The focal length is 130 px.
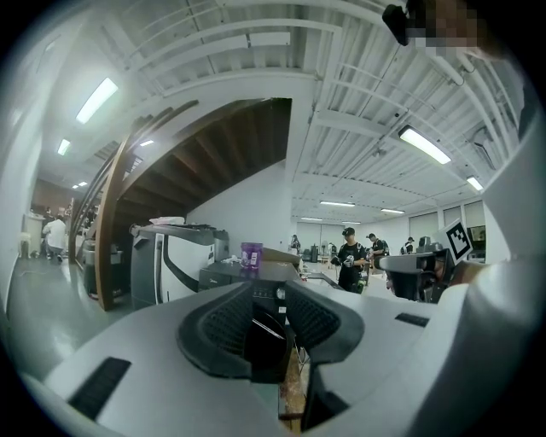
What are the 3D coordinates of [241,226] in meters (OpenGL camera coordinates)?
(-0.456, -0.115, -2.061)

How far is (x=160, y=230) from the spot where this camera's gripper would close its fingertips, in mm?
1080

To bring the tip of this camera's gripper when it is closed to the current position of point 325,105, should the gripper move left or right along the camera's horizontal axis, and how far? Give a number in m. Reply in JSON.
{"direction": "right", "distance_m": 0.656}

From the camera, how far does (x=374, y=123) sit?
1.17 meters

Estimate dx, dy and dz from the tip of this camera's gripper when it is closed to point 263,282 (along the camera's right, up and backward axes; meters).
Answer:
(-0.043, -0.276, -0.517)

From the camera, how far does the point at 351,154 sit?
1.98 metres

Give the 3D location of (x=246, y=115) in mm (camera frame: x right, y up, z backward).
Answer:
(-233, 1061, -1090)

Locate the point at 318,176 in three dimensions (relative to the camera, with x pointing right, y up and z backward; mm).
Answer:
(1179, 1050, -2910)

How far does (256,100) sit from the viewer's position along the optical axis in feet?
3.25

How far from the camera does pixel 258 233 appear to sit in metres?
2.06

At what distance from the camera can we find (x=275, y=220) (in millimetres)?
2112

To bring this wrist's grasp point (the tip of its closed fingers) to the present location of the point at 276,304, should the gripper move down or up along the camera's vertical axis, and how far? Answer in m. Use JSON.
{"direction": "down", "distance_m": 0.390}

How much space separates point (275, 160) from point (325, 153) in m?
0.94

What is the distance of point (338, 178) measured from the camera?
2.87 m

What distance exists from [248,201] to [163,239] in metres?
1.48

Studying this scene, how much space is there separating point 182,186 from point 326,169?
275.6 cm

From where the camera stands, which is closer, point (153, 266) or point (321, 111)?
point (153, 266)

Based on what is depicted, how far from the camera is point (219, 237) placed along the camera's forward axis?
1.60m

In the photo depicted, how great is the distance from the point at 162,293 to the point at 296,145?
2.21m

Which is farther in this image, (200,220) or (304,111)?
(200,220)

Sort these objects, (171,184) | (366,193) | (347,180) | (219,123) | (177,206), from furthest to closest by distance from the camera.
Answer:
(366,193) > (347,180) > (177,206) > (171,184) > (219,123)

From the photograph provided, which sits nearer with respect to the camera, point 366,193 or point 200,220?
point 200,220

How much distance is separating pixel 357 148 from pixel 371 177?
4.089 ft

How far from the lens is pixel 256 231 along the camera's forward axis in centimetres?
206.3

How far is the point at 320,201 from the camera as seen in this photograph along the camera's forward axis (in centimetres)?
407.7

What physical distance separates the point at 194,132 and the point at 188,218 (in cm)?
159.4

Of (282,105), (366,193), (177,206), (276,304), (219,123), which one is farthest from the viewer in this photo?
(366,193)
